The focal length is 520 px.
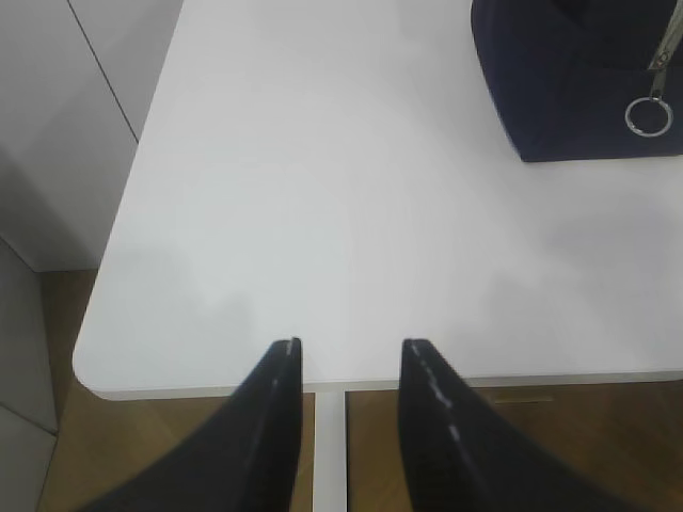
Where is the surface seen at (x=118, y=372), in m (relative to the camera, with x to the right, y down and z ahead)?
(-0.138, 0.083, 0.329)

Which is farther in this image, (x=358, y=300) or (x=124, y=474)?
(x=124, y=474)

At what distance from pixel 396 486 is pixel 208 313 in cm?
57.9

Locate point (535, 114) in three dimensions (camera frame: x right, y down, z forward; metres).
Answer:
(0.137, -0.088, 0.373)

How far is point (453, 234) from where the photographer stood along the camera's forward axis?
1.236 feet

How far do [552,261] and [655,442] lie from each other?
706mm

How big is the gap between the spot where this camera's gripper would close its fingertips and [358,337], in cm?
21.5

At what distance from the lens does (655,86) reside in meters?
0.34

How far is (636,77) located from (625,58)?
0.065 feet

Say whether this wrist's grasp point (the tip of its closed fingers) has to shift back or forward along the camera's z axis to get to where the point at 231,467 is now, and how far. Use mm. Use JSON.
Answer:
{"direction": "back", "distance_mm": 51}

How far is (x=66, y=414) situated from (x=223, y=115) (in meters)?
0.84

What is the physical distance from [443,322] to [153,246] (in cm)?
21.4

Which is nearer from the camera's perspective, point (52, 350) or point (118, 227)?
point (118, 227)

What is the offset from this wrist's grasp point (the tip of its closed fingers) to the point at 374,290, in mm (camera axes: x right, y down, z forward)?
(20, 3, 232)

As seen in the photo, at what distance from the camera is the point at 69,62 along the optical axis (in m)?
0.76

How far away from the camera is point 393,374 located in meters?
0.32

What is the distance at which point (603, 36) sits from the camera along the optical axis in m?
0.31

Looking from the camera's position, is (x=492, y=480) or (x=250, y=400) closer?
(x=492, y=480)

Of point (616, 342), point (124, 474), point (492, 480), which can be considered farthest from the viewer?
point (124, 474)

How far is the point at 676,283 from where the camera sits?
34.3 cm

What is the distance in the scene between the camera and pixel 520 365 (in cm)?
31.6

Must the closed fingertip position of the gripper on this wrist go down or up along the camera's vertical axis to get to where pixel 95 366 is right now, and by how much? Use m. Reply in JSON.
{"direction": "down", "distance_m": 0.049}

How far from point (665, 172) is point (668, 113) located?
0.06 m

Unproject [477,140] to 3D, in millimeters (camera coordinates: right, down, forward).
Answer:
(112, -81, 431)

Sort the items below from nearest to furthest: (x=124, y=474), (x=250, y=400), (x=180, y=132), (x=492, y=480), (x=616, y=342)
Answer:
(x=492, y=480) < (x=250, y=400) < (x=616, y=342) < (x=180, y=132) < (x=124, y=474)

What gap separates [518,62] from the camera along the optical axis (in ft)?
1.26

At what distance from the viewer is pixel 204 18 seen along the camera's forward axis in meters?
0.56
